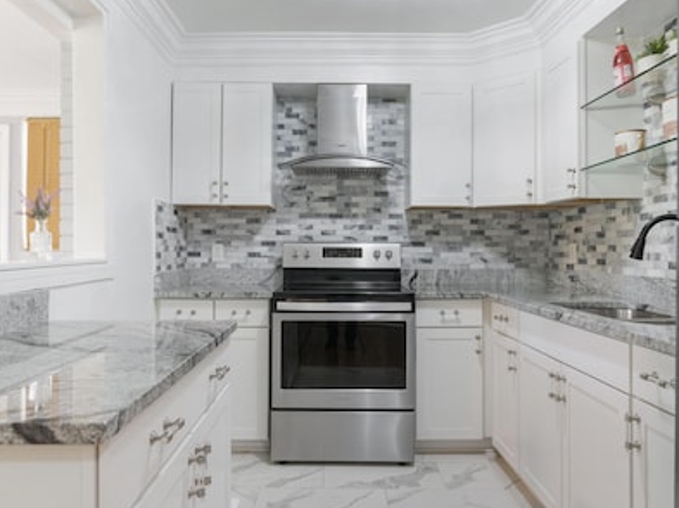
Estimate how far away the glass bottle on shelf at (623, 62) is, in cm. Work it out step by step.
Endpoints: (621, 27), (625, 96)
True size ~ 29.0 cm
Apparent size = sqrt((625 - 621)**2 + (96 - 27)**2) = 69 px
Focal length ~ 570 px
Distance from the camera = focal length * true size / apparent size = 570 * 29.0 / 69 = 239.6 cm
